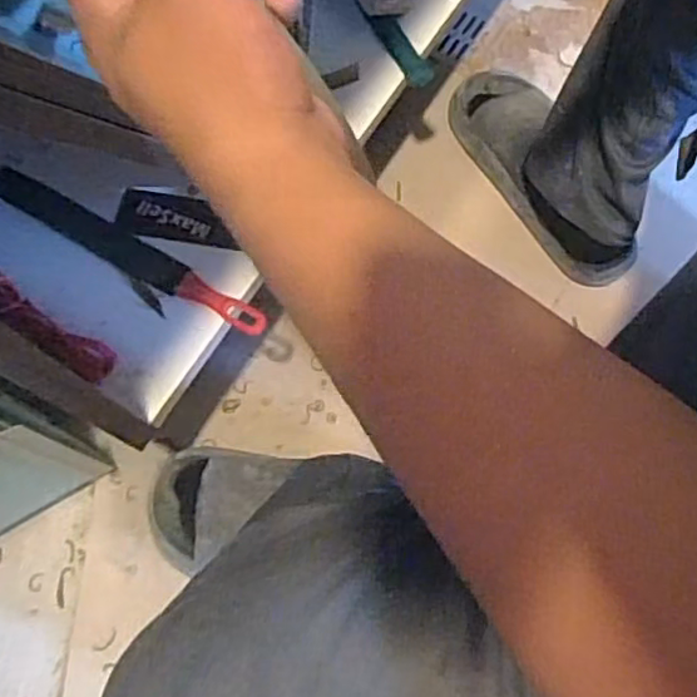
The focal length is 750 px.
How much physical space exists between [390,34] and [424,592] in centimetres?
60.0

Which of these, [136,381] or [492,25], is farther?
[492,25]

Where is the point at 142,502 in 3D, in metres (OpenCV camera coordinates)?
(-0.189, 0.139, 0.765)

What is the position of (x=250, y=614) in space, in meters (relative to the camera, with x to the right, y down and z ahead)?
(-0.030, 0.085, 0.265)

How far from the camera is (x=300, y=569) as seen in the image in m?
0.280

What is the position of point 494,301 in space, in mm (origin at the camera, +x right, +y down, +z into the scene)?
(48, -16, 237)

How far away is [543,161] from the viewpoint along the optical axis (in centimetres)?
73.8

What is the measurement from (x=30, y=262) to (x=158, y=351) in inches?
5.31

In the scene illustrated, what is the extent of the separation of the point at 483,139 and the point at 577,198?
0.147 m

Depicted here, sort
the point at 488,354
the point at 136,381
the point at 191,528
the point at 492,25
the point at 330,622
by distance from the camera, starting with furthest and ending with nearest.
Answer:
the point at 492,25, the point at 191,528, the point at 136,381, the point at 330,622, the point at 488,354

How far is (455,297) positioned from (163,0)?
0.136m

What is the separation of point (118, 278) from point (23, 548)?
296mm

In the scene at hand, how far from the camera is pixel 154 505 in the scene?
72.9 centimetres

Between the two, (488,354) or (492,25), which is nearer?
(488,354)

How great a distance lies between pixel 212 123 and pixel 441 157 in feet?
2.138

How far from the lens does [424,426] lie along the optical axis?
22.2cm

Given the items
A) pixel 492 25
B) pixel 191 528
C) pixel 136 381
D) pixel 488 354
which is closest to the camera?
pixel 488 354

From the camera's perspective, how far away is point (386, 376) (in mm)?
227

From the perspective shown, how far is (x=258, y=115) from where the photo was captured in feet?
0.808

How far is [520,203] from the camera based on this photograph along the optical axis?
0.806 meters

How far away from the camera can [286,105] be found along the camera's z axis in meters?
0.251

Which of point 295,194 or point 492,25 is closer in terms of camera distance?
point 295,194

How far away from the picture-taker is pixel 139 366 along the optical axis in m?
0.632
